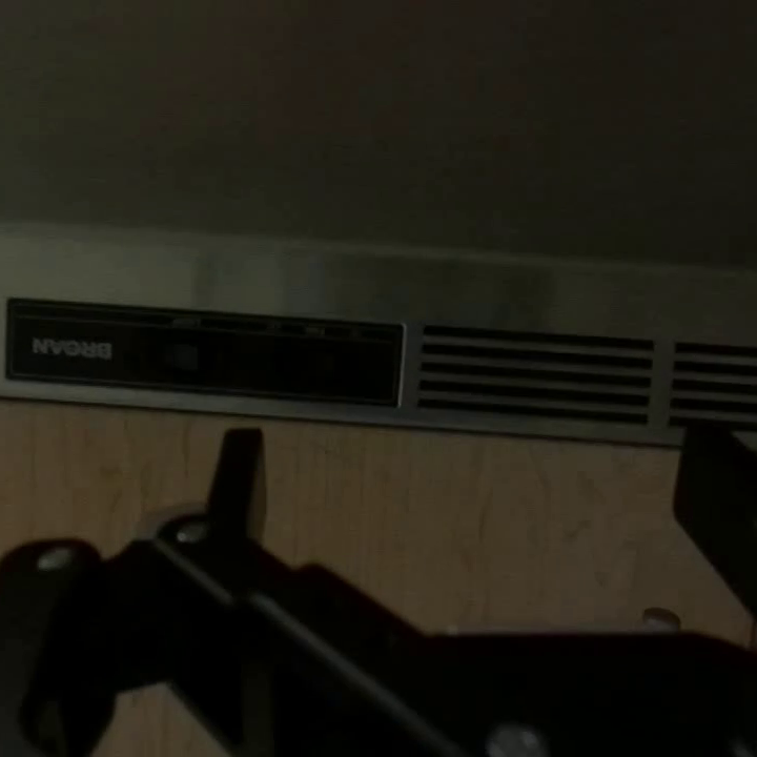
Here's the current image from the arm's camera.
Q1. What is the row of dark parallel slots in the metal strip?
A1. Vent slots

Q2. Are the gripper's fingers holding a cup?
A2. No, there is no cup between the gripper's fingers.

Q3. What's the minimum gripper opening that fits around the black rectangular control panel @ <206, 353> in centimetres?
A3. 2.9 centimeters

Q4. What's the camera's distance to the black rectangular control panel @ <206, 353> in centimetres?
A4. 27.8 centimeters

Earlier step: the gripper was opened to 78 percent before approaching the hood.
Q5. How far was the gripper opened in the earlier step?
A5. 78 percent

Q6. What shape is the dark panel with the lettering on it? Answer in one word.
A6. Rectangular

